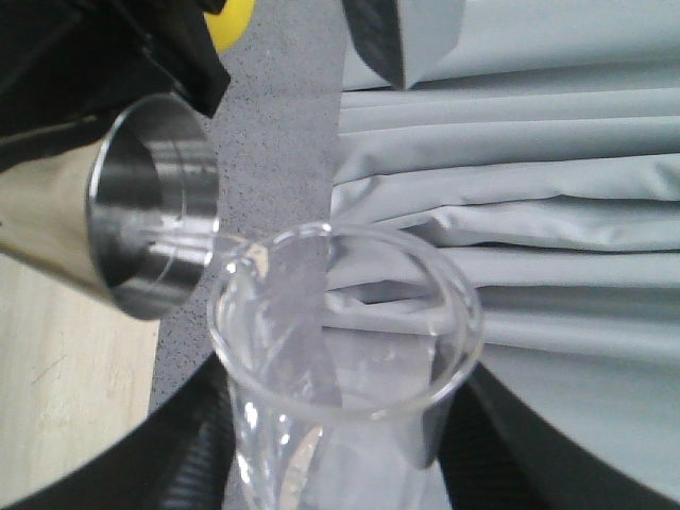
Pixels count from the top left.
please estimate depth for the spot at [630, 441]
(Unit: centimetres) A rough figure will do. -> 51
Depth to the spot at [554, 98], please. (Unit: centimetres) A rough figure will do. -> 55
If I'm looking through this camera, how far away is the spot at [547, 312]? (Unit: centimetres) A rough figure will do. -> 53
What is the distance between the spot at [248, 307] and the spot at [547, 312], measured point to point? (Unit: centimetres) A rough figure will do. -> 48
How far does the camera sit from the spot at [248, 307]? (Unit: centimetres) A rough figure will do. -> 11
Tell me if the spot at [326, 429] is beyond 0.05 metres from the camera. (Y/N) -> Y.
